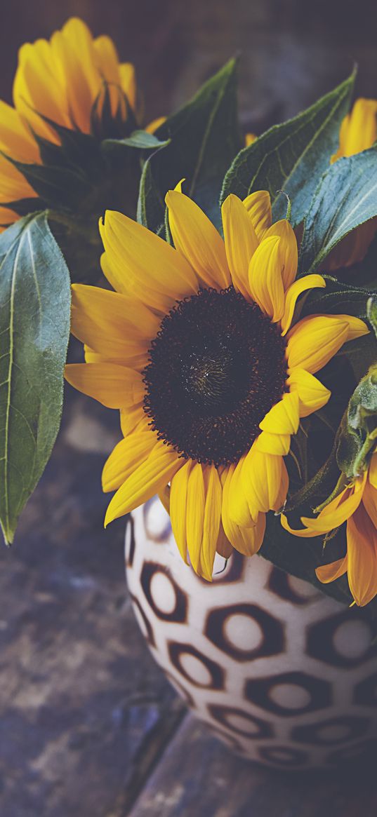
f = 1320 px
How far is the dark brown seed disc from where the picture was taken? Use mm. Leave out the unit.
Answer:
474
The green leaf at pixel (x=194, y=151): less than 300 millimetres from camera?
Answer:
No
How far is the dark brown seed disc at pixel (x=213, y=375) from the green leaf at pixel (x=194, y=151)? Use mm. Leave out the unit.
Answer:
126
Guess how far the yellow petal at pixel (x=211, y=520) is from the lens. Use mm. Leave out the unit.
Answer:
463
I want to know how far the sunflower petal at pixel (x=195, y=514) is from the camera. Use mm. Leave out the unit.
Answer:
465
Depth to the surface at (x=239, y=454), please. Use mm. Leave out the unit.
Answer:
466
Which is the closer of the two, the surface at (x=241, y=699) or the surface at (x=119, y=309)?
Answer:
surface at (x=119, y=309)
